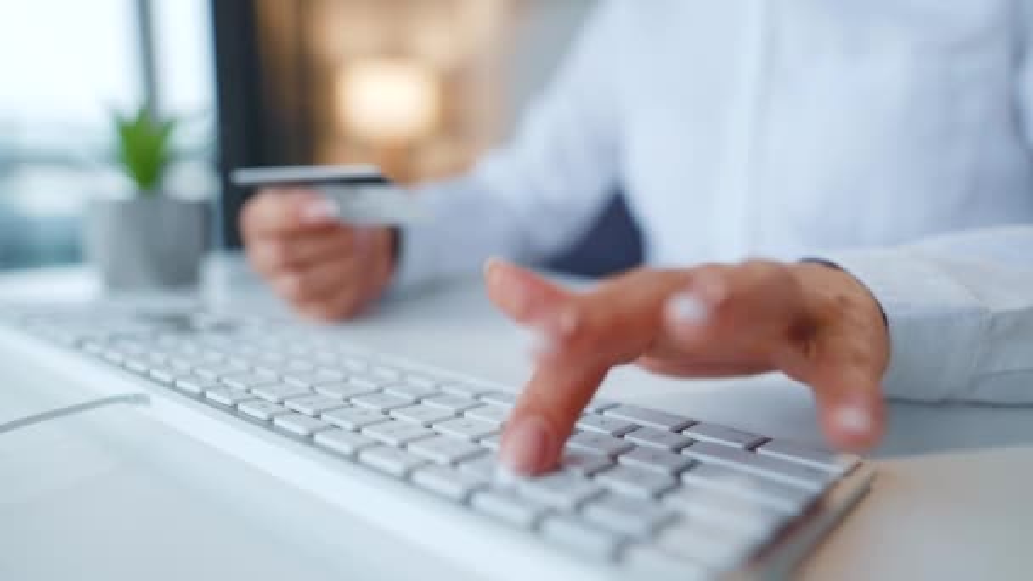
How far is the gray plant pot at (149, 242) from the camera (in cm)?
72.7
